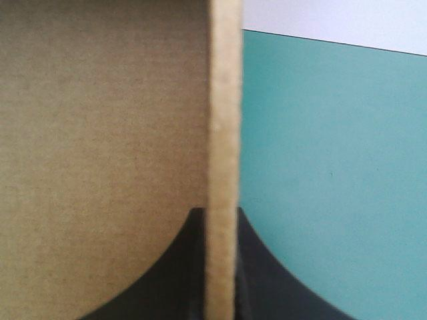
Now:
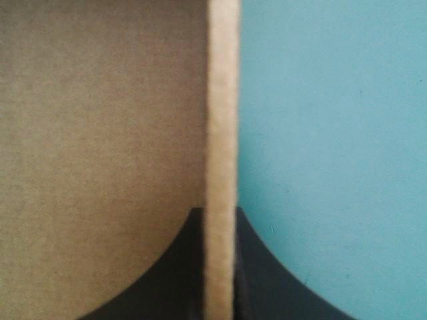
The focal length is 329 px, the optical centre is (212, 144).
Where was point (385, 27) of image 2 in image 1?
[354, 129]
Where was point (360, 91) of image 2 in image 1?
[333, 173]
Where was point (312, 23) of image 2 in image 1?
[301, 123]
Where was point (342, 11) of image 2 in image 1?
[323, 116]
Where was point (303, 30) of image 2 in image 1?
[295, 127]
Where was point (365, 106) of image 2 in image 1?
[336, 184]
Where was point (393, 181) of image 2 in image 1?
[355, 242]
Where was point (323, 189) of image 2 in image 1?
[301, 243]
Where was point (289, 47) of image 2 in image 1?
[283, 138]
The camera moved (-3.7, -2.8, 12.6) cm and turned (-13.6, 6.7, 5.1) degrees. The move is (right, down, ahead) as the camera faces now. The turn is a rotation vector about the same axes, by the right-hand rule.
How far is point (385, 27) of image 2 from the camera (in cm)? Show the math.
Match in image 1: (354, 129)
Lens distortion: small
Corrected for the turn = (354, 129) rotated by (13.6, -6.7, -5.1) degrees = (310, 40)
Parallax in x = 310 − 385 = -75 px
Pixels from centre = 310 − 212 = 98 px
Depth = (focal length × move right − pixels from centre × move ahead) / parallax = (329 × (-3.7) − 98 × 12.6) / (-75) = (-1217.3 − 1234.8) / (-75) = -2452.1 / (-75) = 32.7 cm
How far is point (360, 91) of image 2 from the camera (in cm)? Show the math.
Match in image 1: (333, 173)
Lens distortion: small
Corrected for the turn = (333, 173) rotated by (13.6, -6.7, -5.1) degrees = (290, 86)
Parallax in x = 290 − 360 = -70 px
Pixels from centre = 290 − 212 = 78 px
Depth = (focal length × move right − pixels from centre × move ahead) / parallax = (329 × (-3.7) − 78 × 12.6) / (-70) = (-1217.3 − 982.8) / (-70) = -2200.1 / (-70) = 31.4 cm
